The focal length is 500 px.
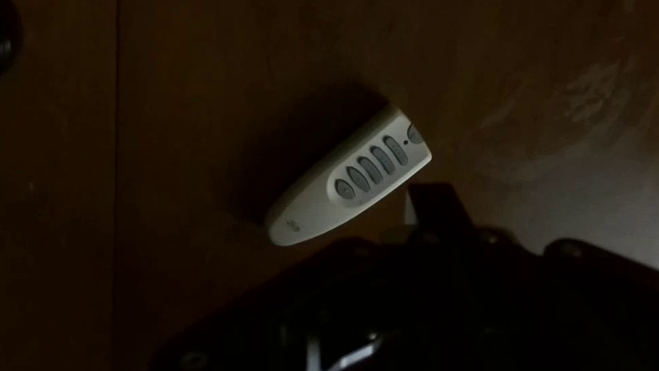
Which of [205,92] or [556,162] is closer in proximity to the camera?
[205,92]

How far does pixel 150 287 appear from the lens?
15.61 inches

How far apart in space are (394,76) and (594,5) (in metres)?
0.147

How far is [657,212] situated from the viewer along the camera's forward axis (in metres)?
0.424

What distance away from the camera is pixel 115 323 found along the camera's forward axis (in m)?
0.407

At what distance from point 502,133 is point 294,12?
7.04 inches

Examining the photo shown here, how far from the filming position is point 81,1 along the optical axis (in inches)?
11.90

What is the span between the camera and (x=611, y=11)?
34.6 centimetres

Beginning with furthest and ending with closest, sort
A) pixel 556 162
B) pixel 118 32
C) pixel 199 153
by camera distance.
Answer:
pixel 556 162, pixel 199 153, pixel 118 32

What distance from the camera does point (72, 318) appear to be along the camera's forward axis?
399 millimetres

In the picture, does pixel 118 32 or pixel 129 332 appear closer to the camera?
pixel 118 32

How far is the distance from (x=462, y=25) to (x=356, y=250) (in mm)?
266

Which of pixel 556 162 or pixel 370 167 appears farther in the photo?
pixel 556 162

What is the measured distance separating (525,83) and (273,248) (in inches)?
8.94

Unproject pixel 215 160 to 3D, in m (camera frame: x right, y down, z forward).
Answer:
(-0.082, -0.018, 0.358)

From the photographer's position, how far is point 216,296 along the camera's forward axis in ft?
1.336

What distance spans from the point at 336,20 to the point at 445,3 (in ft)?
0.243

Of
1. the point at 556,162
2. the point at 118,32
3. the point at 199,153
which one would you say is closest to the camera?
the point at 118,32

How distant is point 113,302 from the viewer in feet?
1.306

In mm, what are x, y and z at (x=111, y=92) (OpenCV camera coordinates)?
(-143, -61, 328)

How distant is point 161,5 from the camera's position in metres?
0.310

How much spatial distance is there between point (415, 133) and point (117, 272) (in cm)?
24.8

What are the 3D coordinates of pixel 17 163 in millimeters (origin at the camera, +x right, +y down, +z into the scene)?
(-211, -15, 340)
